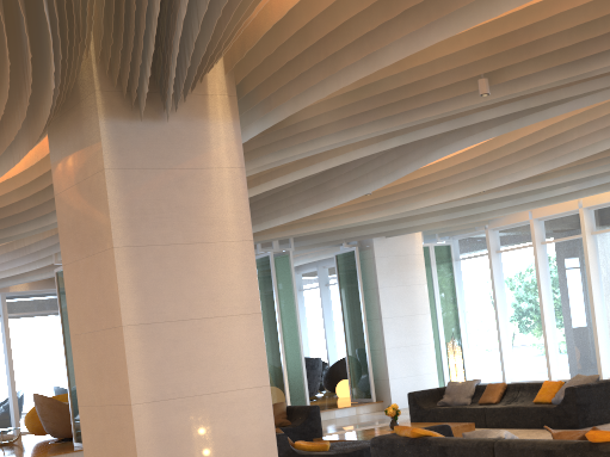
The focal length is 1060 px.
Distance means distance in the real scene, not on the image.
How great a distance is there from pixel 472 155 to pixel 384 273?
722 cm

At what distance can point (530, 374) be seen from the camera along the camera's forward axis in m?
21.5

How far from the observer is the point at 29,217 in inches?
561

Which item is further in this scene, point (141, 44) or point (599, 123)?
point (599, 123)

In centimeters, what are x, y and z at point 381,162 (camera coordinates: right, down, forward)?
(96, -82, 1332)

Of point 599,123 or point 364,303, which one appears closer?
point 599,123

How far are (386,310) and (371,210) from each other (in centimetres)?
431

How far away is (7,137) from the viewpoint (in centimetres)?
955

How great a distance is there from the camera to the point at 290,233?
19.0 m

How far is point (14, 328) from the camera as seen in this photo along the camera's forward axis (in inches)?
996

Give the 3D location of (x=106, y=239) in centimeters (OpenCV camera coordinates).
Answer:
(-157, 9, 861)

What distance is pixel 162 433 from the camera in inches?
333

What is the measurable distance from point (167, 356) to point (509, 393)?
839 centimetres

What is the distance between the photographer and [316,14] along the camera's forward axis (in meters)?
7.53

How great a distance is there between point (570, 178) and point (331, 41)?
8.49 m

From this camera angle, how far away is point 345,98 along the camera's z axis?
10.1 m

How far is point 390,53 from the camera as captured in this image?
772 centimetres

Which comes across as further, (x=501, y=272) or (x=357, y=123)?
(x=501, y=272)

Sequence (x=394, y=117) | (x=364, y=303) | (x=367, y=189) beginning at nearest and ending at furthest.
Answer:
(x=394, y=117), (x=367, y=189), (x=364, y=303)

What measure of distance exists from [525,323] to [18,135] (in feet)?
45.9

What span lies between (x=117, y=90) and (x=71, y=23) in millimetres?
1297

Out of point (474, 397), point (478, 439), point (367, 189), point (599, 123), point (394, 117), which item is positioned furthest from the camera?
point (474, 397)

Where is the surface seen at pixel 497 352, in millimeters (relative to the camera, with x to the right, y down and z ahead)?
(4116, 2650, 22345)
